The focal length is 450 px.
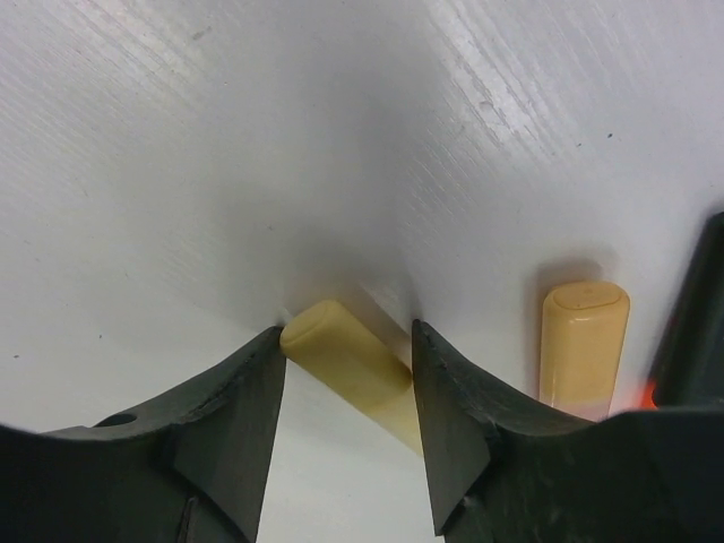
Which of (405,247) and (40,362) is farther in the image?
(40,362)

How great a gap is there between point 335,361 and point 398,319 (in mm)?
26

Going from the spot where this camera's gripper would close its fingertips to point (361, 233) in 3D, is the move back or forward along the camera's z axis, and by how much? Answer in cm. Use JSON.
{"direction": "back", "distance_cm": 2.4}

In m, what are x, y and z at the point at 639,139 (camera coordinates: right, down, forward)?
(0.070, -0.034, 0.113)

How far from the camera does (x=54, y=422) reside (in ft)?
0.552

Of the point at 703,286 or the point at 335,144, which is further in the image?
the point at 703,286

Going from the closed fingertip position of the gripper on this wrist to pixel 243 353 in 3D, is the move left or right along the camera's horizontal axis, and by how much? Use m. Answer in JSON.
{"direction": "left", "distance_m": 0.025}

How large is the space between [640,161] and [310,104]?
86 mm

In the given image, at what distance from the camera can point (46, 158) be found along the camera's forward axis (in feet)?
0.361

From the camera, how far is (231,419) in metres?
0.088

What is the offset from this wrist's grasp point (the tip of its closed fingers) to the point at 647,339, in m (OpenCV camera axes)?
(0.104, 0.003, 0.004)

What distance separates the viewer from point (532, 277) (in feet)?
0.448

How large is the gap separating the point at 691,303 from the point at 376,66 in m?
0.119

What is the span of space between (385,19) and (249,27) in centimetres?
2.9

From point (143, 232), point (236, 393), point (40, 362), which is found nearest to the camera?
point (236, 393)

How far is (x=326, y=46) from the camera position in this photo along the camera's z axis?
9.8cm

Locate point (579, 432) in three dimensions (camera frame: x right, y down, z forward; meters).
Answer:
(0.019, 0.014, 0.039)

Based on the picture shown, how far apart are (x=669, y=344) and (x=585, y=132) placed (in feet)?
0.279

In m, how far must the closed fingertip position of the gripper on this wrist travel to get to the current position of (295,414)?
0.045

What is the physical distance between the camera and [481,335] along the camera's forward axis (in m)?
0.150

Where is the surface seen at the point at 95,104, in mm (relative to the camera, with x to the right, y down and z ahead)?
(-63, -40, 103)

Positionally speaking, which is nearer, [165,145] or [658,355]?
[165,145]

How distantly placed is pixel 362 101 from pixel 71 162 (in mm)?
74

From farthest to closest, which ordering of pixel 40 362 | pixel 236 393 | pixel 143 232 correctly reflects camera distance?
1. pixel 40 362
2. pixel 143 232
3. pixel 236 393

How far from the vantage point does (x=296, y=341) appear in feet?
0.423

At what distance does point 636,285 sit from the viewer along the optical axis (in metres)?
0.140

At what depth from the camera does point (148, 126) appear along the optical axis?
4.19 inches
